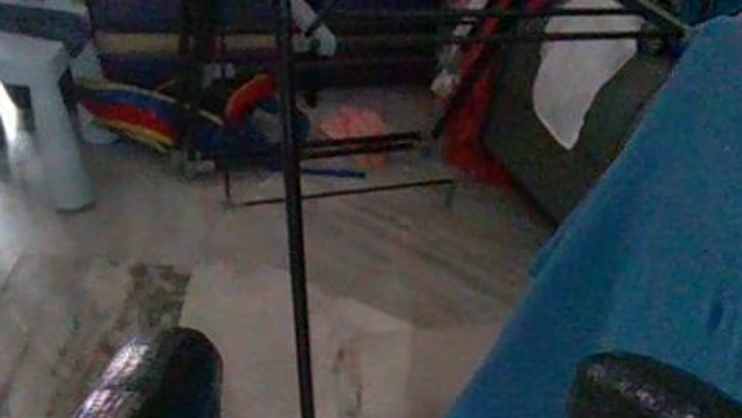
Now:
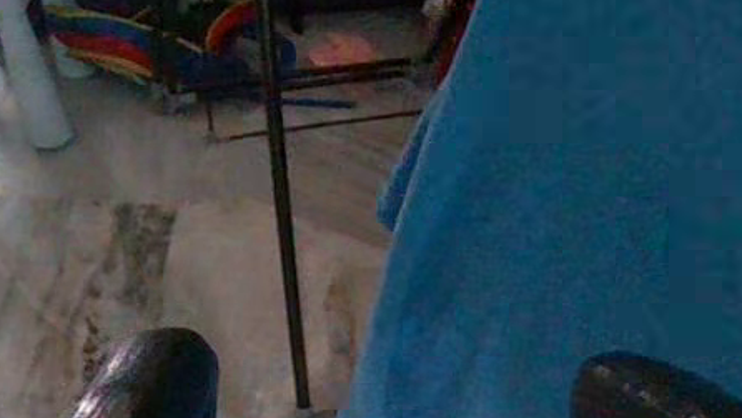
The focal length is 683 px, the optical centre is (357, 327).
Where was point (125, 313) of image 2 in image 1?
hidden
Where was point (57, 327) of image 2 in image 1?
[70, 381]
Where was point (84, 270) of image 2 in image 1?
[98, 327]
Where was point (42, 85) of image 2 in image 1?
[68, 151]
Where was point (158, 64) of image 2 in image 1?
[179, 133]
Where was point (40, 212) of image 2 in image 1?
[59, 270]
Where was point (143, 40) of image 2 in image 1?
[166, 111]
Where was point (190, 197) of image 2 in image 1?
[204, 259]
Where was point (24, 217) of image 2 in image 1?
[43, 275]
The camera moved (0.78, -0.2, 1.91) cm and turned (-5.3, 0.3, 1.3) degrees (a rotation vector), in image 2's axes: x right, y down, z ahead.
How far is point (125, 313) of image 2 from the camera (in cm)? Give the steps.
In image 1: hidden, so can't triangulate
Depth by eye: about 98.1 cm
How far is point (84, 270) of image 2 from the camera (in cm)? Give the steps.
In image 1: (98, 327)
Lens distortion: small
With the camera's turn undone = (98, 327) rotated by (5.3, -0.3, -1.3) degrees = (92, 270)
Parallax in x = 92 - 84 = 8 px, too small to triangulate
Depth by eye: about 102.4 cm
